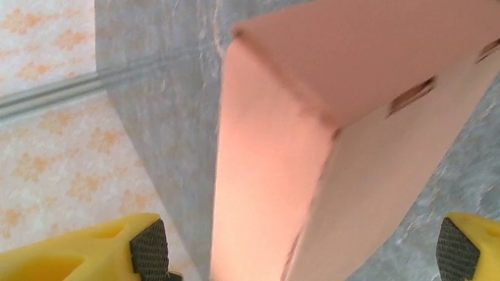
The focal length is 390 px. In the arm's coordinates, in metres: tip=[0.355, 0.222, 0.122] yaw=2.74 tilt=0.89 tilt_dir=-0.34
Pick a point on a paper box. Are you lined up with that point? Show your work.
Paper box: pixel (351, 88)
Spot straight below the gripper: (345, 200)
Gap right in the picture ≈ -0.003 m
Gap up in the picture ≈ 0.032 m
Picture right, in the arm's axes = (cos(yaw), sin(yaw)) = (cos(2.74), sin(2.74)) = (-0.920, 0.391)
Picture up, in the arm's axes = (-sin(yaw), cos(yaw)) = (-0.391, -0.920)
Move = gap right · picture right + gap up · picture up = -0.003 · (-0.920, 0.391) + 0.032 · (-0.391, -0.920) = (-0.010, -0.031) m
Target = tip + move = (0.355, 0.222) + (-0.010, -0.031) = (0.345, 0.191) m
Distance to move = √((-0.010)² + (-0.031)²) = 0.033 m
Lined up (within 0.02 m)? 0.033 ≥ 0.02, so no
